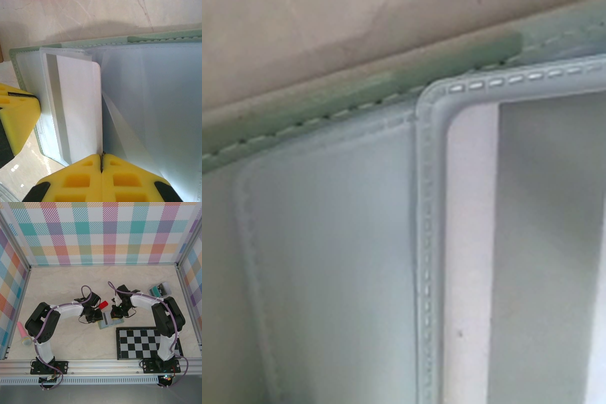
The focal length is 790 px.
* **distance from camera to the point at (402, 138) (millimetres):** 83
* **distance from camera to the point at (476, 69) (millimetres):** 88
* **distance from camera to the point at (226, 253) (millimetres):** 79
* **distance from camera to the point at (601, 41) (millimetres):** 98
* **distance from camera to the point at (522, 38) (millimetres):** 91
* **distance from camera to the point at (326, 165) (millimetres):** 81
* **depth at the point at (405, 191) (millimetres):** 86
* **distance from the point at (405, 191) to the point at (402, 138) (millimetres):** 6
